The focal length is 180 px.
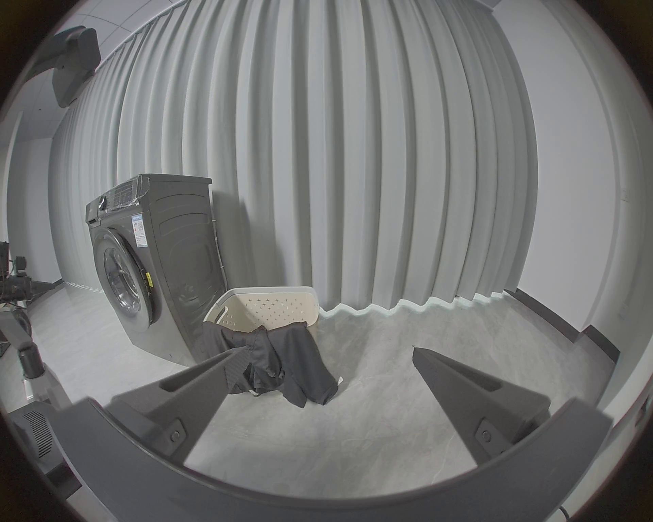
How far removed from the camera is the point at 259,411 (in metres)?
0.50

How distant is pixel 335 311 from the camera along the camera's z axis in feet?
3.73

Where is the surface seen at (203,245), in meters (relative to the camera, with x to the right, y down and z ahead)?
(-0.567, -0.073, 0.717)

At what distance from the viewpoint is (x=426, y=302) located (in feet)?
3.75

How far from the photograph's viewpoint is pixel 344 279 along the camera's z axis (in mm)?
1093

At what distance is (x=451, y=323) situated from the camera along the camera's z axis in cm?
93.5

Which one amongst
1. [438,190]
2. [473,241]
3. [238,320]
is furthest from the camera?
[473,241]

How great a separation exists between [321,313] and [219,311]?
0.67 m

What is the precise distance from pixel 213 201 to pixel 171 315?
2.071 feet

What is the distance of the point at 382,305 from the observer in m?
1.10

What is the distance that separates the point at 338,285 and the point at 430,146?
98.7cm

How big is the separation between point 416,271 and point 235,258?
1131mm

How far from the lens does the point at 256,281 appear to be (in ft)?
3.37

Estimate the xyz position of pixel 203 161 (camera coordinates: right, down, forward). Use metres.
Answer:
(-0.737, -0.598, 0.838)

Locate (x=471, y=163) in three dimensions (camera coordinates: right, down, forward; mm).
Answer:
(856, -576, 778)

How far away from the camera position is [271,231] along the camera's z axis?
996 millimetres

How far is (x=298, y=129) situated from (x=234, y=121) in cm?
41.5

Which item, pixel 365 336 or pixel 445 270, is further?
pixel 445 270

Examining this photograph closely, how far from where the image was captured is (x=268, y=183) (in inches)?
35.80

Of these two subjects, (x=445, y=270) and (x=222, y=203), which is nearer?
(x=222, y=203)

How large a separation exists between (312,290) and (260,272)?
1.536ft

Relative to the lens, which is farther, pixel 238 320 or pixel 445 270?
pixel 445 270

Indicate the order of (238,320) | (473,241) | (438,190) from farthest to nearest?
(473,241)
(438,190)
(238,320)
